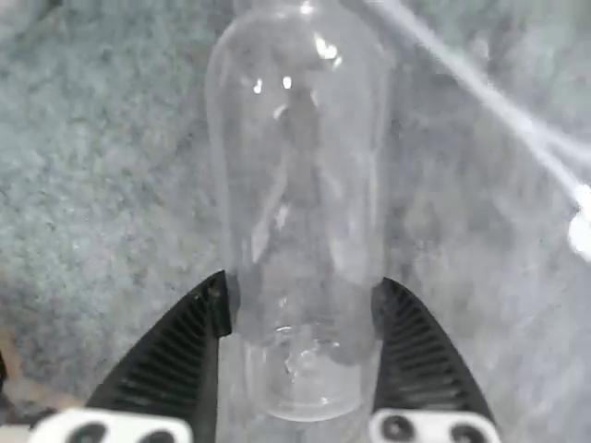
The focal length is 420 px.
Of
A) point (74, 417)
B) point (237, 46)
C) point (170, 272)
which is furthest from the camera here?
point (170, 272)

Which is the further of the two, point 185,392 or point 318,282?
point 318,282

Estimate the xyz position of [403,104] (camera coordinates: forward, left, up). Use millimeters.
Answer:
(120, -28, 34)

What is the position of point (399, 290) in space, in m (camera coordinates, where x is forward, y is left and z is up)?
(0.120, -0.027, -0.020)

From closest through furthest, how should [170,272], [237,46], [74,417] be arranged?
1. [74,417]
2. [237,46]
3. [170,272]

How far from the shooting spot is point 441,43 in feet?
0.38

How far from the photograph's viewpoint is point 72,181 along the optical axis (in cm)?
12.2

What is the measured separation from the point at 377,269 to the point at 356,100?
5.3cm

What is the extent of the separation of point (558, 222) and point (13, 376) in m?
0.19

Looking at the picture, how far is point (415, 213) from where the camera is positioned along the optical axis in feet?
0.43

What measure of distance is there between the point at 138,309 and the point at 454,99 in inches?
4.66

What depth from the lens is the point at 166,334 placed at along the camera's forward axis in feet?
0.32

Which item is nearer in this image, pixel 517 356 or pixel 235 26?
pixel 235 26

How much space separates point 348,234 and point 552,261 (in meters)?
0.07

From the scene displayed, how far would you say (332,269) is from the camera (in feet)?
0.41

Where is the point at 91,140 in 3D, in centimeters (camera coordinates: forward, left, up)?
(11.8, 6.0, 2.3)

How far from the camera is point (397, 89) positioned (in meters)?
0.12

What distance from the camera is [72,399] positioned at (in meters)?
0.15

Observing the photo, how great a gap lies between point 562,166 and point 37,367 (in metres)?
0.18

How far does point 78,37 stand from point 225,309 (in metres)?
0.08

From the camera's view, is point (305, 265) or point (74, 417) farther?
point (305, 265)

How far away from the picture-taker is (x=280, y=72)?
0.11m

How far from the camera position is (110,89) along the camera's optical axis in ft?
0.37
